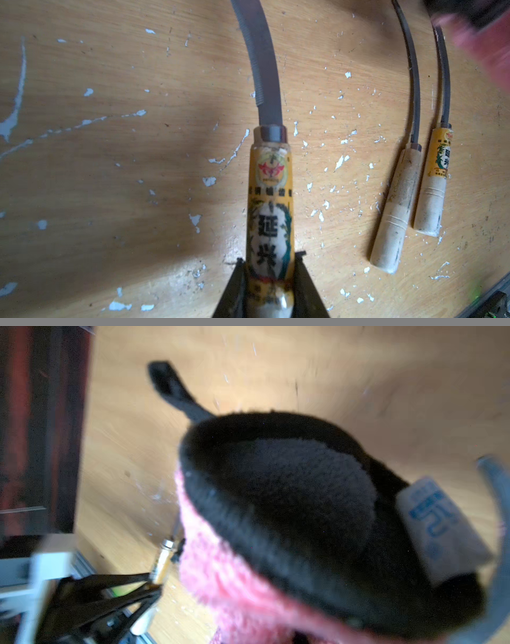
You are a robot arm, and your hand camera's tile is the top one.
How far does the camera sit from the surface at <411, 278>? 232 mm.
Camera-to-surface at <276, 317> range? 64 mm.
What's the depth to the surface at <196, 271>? 134 mm.
